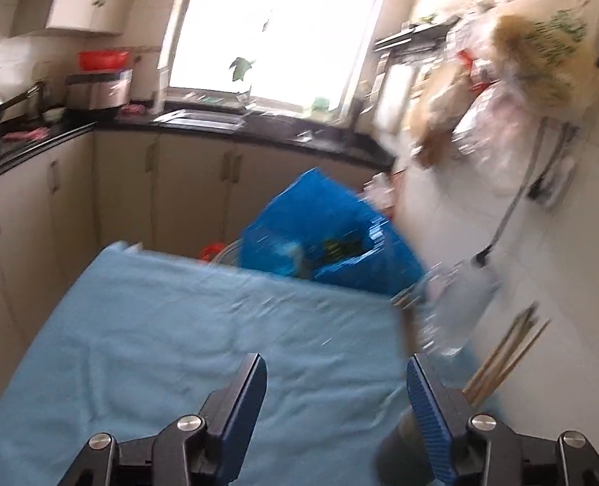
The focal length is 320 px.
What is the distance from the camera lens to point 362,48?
1638 mm

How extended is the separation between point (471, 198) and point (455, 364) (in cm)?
49.8

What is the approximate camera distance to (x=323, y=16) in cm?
160.4

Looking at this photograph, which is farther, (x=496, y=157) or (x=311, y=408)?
(x=496, y=157)

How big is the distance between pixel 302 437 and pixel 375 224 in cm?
55.6

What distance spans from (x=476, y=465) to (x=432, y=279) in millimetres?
456

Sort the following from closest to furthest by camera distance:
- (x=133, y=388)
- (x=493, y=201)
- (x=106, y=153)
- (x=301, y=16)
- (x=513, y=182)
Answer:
(x=133, y=388) → (x=513, y=182) → (x=493, y=201) → (x=106, y=153) → (x=301, y=16)

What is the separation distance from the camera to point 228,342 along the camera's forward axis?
42.1cm

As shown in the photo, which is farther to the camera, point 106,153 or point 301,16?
point 301,16

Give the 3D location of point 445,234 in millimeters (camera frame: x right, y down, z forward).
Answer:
(432, -32, 886)

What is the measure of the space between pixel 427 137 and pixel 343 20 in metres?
1.243

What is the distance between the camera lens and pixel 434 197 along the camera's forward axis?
39.05 inches

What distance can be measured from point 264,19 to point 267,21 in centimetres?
2.8

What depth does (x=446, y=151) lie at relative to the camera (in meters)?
0.939

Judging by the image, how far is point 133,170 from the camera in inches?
54.22

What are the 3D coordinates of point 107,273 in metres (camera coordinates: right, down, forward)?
(-0.331, 0.042, 0.478)

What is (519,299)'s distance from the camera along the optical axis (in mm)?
539

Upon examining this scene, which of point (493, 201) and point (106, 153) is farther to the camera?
point (106, 153)

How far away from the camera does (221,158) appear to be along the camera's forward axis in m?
1.385

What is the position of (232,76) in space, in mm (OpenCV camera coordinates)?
(-372, -889, 1527)

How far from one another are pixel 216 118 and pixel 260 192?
51.3cm

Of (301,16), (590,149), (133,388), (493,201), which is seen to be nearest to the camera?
(133,388)

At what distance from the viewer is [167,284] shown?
0.493 m
